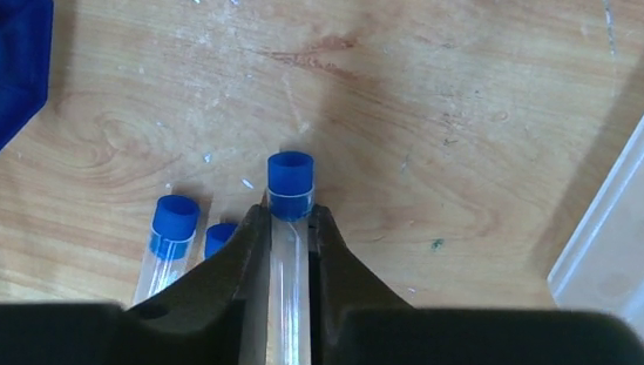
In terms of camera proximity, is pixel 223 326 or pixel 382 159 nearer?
pixel 223 326

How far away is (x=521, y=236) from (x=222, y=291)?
0.10m

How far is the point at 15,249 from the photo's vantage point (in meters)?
0.17

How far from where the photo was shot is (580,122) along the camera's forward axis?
0.13 m

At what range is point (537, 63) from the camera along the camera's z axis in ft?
0.42

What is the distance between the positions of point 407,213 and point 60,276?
0.12 m

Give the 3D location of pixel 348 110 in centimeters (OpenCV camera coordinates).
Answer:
(0.7, -2.0, 13.9)

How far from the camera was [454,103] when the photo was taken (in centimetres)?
13.5

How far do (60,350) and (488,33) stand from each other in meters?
0.12

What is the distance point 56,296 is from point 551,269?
162mm

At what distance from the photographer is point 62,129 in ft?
0.49

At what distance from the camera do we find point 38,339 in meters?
0.03

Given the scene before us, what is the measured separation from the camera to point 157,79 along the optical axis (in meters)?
0.14

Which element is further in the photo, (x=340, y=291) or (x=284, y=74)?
(x=284, y=74)

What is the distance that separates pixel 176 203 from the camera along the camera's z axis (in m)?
0.15

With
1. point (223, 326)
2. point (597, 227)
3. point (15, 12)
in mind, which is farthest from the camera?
point (597, 227)

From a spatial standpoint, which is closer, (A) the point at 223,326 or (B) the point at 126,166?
(A) the point at 223,326

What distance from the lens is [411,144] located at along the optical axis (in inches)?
5.54

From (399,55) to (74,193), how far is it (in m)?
0.11

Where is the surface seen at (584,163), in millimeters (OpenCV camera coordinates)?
(72, -5, 138)

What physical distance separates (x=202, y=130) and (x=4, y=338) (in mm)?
116

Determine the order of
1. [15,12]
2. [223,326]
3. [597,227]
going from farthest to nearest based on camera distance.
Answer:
[597,227]
[15,12]
[223,326]

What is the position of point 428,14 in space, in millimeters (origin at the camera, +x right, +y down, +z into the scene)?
(27, -43, 127)
